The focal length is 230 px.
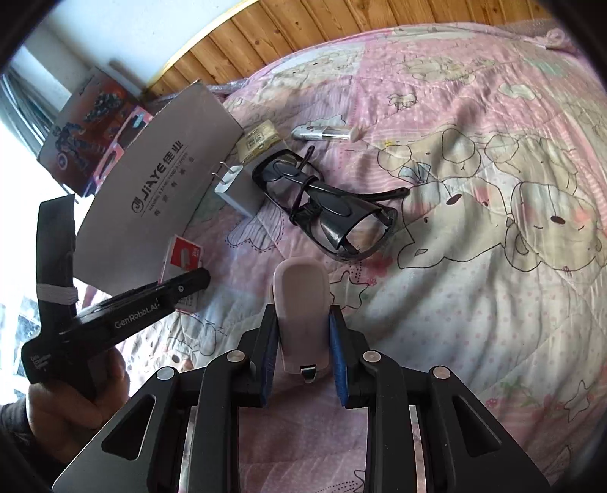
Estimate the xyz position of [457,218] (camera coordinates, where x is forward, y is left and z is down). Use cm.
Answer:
(12.0, -9.7, -2.0)

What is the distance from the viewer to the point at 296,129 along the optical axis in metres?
0.241

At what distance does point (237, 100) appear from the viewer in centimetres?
47.5

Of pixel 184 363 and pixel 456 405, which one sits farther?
pixel 184 363

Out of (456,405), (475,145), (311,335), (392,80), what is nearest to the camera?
(456,405)

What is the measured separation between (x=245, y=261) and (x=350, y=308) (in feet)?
0.330

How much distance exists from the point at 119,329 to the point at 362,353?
0.129m

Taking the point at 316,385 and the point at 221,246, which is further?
the point at 221,246

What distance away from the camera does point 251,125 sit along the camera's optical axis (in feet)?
1.100

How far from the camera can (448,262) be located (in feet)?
0.366

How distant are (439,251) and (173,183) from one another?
0.284 m

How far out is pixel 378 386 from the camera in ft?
0.205

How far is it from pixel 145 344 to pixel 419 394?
0.275 metres

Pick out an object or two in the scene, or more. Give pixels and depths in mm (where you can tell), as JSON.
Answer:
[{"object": "bed", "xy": [474, 266], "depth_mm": 102}, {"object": "box", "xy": [159, 197], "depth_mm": 238}, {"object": "glasses", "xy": [330, 212]}]

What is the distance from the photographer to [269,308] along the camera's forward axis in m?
0.117

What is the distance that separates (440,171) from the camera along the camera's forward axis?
141 millimetres

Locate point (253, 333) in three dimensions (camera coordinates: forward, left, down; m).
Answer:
(0.097, 0.020, 0.036)

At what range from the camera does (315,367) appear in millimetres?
110
